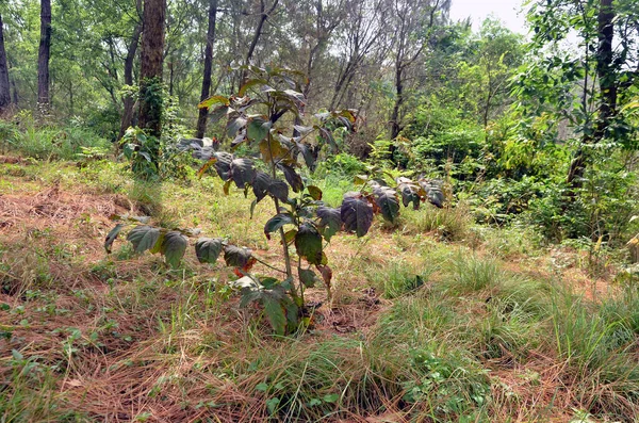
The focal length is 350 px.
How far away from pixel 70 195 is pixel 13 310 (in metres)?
2.32

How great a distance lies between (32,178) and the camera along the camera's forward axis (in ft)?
13.4

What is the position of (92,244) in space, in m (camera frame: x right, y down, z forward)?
(-1.67, 0.24, 2.54)

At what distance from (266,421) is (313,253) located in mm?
650

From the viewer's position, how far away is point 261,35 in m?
13.7

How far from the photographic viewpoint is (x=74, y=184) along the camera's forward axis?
388 cm

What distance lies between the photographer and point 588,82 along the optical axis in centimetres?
458

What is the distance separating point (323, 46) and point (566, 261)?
12211 mm

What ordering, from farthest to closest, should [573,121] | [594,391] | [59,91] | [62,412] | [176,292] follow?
1. [59,91]
2. [573,121]
3. [176,292]
4. [594,391]
5. [62,412]

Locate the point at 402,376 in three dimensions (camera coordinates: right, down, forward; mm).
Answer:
(331, 662, 1392)

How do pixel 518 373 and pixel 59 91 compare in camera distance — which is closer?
pixel 518 373

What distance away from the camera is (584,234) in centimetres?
382

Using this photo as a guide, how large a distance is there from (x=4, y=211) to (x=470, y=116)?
1236 centimetres

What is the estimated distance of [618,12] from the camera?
12.6ft

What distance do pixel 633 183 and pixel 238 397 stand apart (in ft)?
13.8

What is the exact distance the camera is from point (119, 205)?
3.60 meters

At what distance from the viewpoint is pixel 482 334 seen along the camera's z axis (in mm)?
1686

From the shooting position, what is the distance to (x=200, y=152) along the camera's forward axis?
1.38 meters

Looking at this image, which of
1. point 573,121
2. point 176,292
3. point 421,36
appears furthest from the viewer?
point 421,36

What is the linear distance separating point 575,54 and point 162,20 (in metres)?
5.88

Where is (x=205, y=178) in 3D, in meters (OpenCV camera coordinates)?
(-1.98, -0.57, 6.00)

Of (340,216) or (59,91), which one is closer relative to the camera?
(340,216)

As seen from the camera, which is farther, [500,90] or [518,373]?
[500,90]
